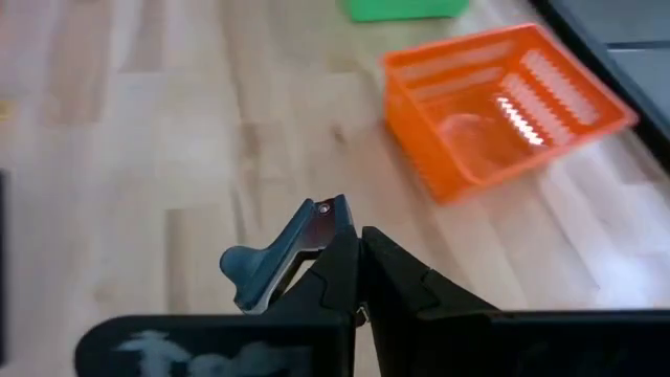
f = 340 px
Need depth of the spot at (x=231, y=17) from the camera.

about 32.2 cm

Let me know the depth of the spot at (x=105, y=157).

about 23.3 cm

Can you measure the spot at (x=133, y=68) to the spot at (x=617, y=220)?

about 40.3 cm

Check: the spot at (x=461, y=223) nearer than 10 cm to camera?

no

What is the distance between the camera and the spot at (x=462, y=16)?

about 37.1 cm

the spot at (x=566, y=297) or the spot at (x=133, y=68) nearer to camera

the spot at (x=566, y=297)

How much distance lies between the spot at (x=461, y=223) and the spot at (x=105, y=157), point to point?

about 25.3 cm

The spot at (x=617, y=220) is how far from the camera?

about 26.3 cm

